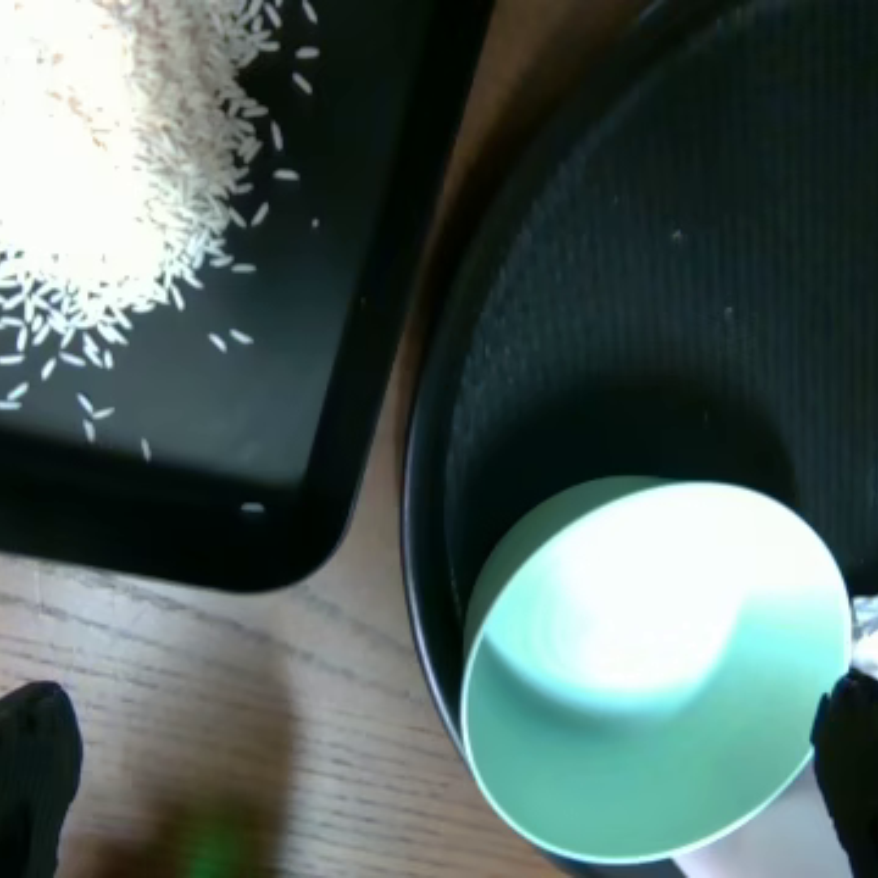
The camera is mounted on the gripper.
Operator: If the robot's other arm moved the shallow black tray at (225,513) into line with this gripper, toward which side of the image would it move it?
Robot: right
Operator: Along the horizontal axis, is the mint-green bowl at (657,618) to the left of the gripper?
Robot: no
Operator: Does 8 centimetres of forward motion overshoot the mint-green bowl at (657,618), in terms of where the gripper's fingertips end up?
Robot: no
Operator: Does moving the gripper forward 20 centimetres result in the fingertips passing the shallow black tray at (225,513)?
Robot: yes
